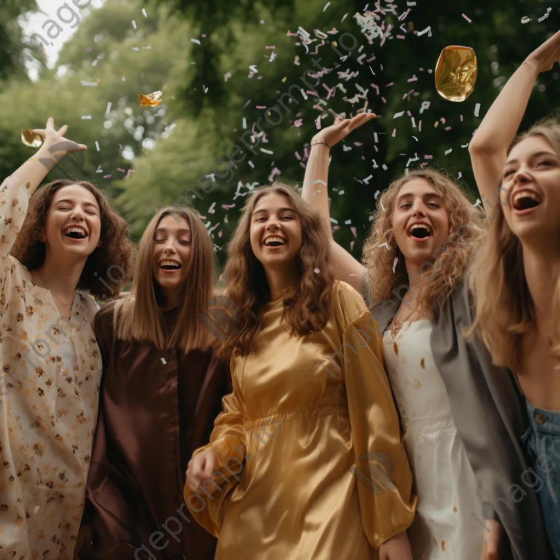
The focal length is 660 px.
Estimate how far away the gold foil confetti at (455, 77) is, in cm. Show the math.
Edge pixels: (455, 45), (455, 101)
Real size ≈ 23.3 cm
Size in pixels = 101 - 45 = 56 px
Distance from the camera = focal length * real size / size in pixels = 660 * 23.3 / 56 = 274.6 cm
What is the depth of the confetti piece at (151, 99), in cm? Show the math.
Edge pixels: (137, 99), (161, 95)
Real size ≈ 11.9 cm
Size in pixels = sqrt((161 - 137)^2 + (99 - 95)^2) = 24 px
Distance from the camera = focal length * real size / size in pixels = 660 * 11.9 / 24 = 327.2 cm
